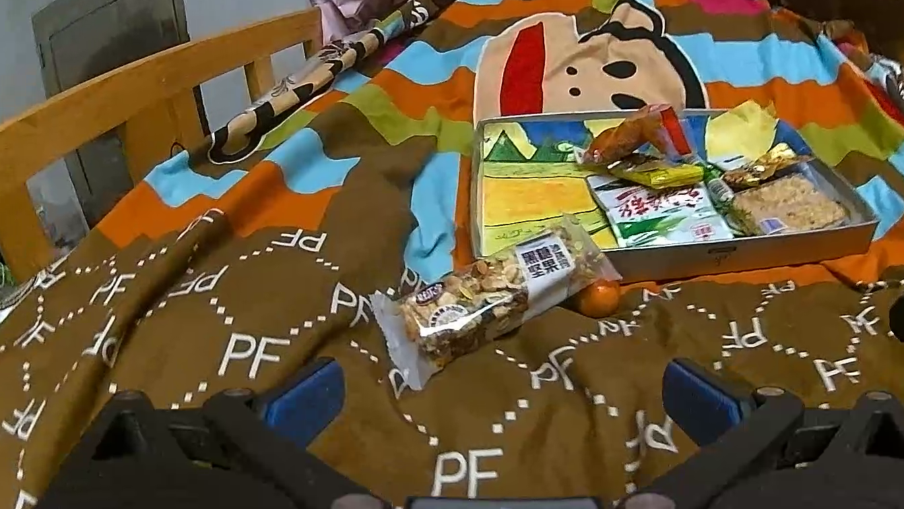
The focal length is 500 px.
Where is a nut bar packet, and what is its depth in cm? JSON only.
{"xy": [494, 296], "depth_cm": 28.4}
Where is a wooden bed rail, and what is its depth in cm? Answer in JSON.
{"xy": [117, 90], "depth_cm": 37.3}
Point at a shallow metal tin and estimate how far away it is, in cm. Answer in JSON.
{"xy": [757, 253], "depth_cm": 35.0}
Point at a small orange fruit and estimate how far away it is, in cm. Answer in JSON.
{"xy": [599, 297], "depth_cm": 32.7}
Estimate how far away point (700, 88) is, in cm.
59.0
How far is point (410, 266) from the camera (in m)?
0.357
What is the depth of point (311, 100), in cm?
55.8
